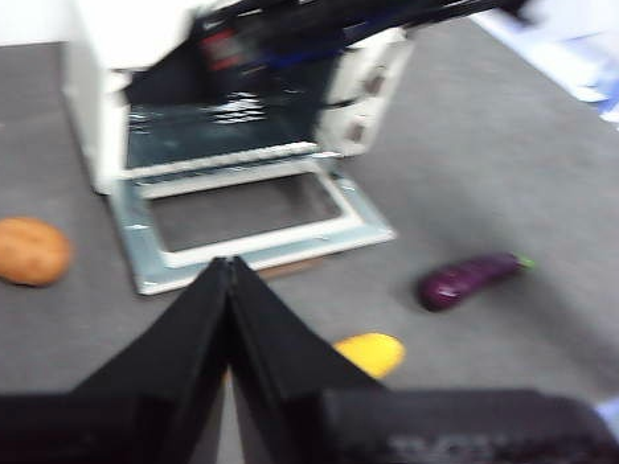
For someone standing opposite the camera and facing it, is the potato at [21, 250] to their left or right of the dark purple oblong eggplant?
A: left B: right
B
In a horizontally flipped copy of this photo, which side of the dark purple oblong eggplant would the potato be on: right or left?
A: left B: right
B
